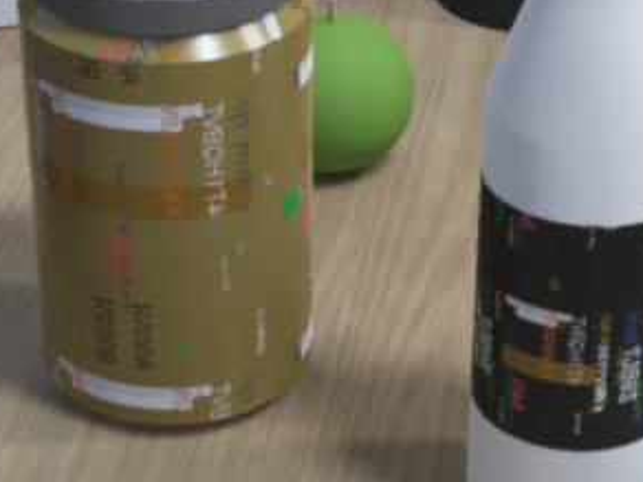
Input: Estimate how far from the lens the bottle @ 586,192 is. Report lengths in inches.
Output: 22.1 inches
Input: Depth estimate for the spot at pixel 175,148, please. Report lengths in inches.
Output: 24.5 inches
Input: Is the jar @ 170,152 more distant from the camera than 60 inches?
Output: no
Input: Need depth of the spot at pixel 593,163 from the camera. Report lengths in inches.
Output: 21.9 inches
Input: At what distance from the camera does the spot at pixel 514,258 appear in inches?
Output: 22.9 inches
Input: Calculate the distance from the jar @ 170,152 to the spot at pixel 514,258. Report lengths in inches.
Output: 4.3 inches
Input: Please report the distance between the lens and the spot at pixel 225,75. Report lengths in inches.
Output: 24.2 inches
Input: What depth would a depth sensor at the camera report for the spot at pixel 487,307 in inches?
Output: 23.6 inches
